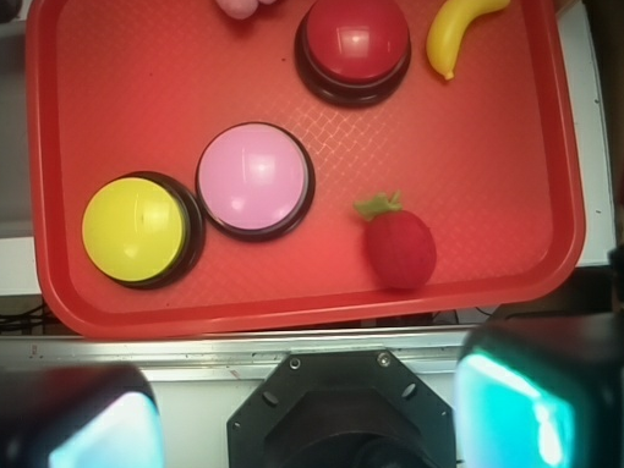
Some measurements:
> From this vantage point, how far off is the red button at (352, 39)?
A: 45.1 cm
B: 27.4 cm
B: 27.4 cm
> Give the depth of the strawberry at (399, 246) relative to the camera.
A: 9.9 cm
B: 27.1 cm
C: 16.4 cm
B: 27.1 cm
> Tell me the distance from the viewpoint to the point at (379, 163).
A: 31.0 cm
B: 50.0 cm
A: 31.0 cm
> Work out how far the point at (349, 110) is from the strawberry at (399, 246).
A: 75.5 cm
B: 11.5 cm
C: 40.3 cm
D: 21.5 cm
B: 11.5 cm
> How distant is the point at (496, 23) from the red button at (352, 39)?
A: 22.7 cm
B: 4.8 cm
C: 8.1 cm
D: 13.6 cm
D: 13.6 cm
> the camera and the point at (496, 23) more than 70 cm apart?
A: Yes
B: No
B: No
> the point at (349, 110) further than 15 cm from cam
A: Yes
B: No
A: Yes
